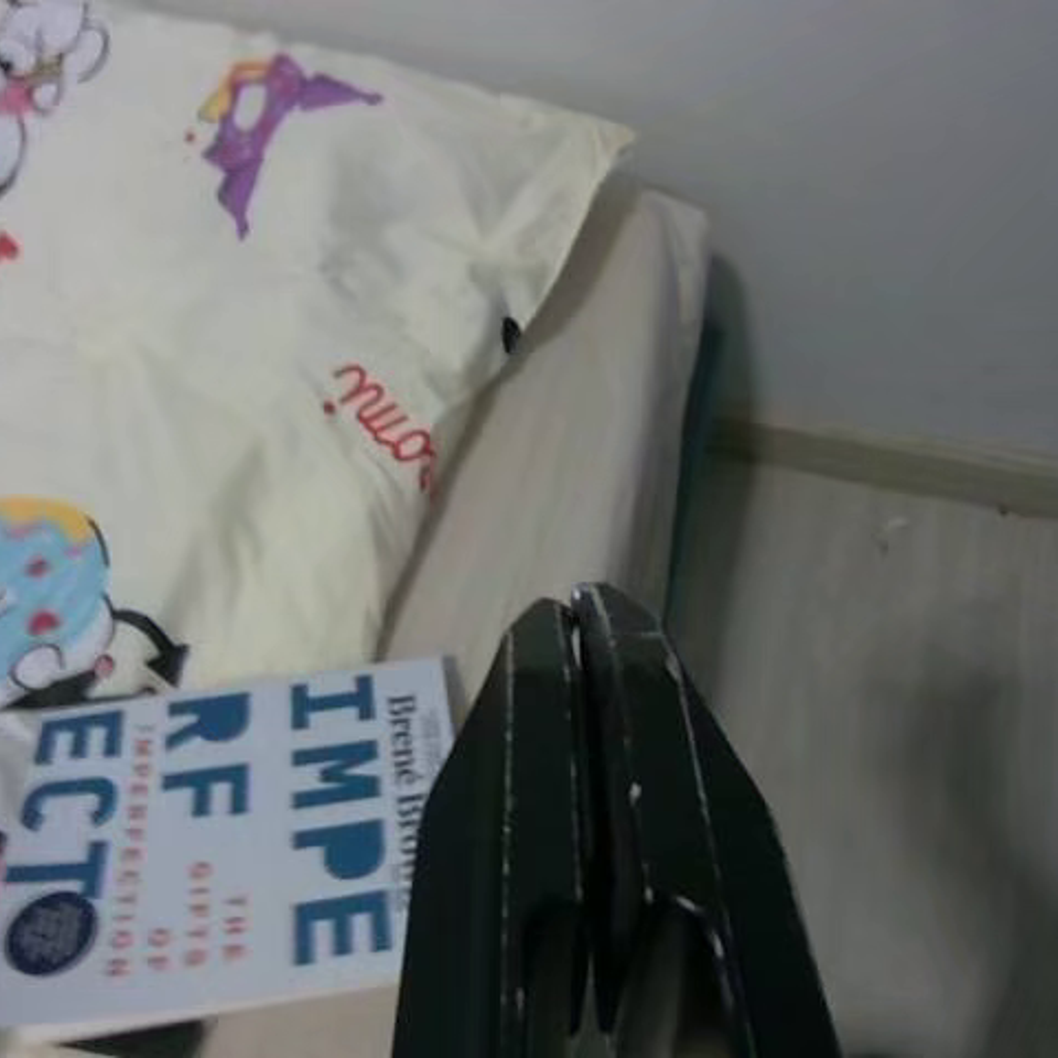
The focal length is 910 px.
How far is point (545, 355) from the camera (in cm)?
55.9
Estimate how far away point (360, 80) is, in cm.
55.9
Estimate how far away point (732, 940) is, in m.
0.063
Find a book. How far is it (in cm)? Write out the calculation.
Position in the image: (214, 847)
Endpoints: (183, 696), (228, 1010)
Span in pixels = sqrt((228 - 183)^2 + (1010 - 696)^2) = 317 px
Real span: about 14.3 cm
Distance from the camera = focal length * real span / span in pixels = 910 * 14.3 / 317 = 41.1 cm
